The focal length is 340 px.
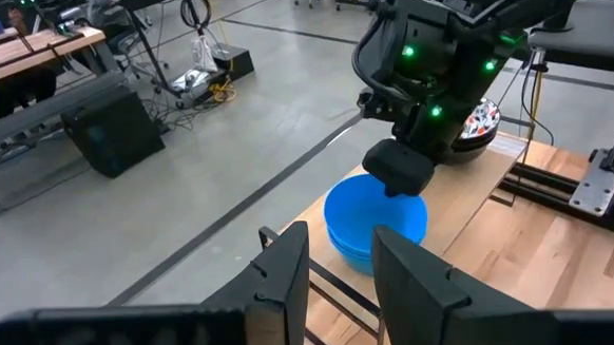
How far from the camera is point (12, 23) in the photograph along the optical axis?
2346 mm

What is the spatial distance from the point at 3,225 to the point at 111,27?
67.05 inches

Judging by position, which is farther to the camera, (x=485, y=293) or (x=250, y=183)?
(x=250, y=183)

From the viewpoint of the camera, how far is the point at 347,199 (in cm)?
43.7

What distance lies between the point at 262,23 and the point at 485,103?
4.795m

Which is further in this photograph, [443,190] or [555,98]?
[555,98]

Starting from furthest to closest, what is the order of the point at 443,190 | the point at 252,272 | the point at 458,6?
the point at 443,190
the point at 458,6
the point at 252,272

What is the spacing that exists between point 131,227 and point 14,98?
5.328 ft

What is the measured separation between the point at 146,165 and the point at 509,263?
2511mm

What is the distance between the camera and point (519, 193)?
2.456 ft

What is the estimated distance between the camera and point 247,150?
8.224 feet

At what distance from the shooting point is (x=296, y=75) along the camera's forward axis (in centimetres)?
335.0

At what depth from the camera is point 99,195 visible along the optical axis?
237.3 cm

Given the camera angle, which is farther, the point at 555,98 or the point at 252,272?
the point at 555,98

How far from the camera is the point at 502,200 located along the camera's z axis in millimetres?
759

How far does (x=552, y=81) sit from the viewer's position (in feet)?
8.755

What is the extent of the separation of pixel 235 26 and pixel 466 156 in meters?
4.866

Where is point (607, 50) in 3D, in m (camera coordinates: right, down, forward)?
(0.667, -0.272, 0.746)

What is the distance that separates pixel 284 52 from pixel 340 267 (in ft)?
12.251

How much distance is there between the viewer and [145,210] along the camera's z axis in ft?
7.139

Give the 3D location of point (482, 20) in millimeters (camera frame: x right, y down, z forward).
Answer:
(142, -122, 273)

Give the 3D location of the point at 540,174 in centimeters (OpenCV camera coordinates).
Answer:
(51.1, 0.5, 73.3)

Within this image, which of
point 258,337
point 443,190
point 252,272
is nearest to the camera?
point 258,337
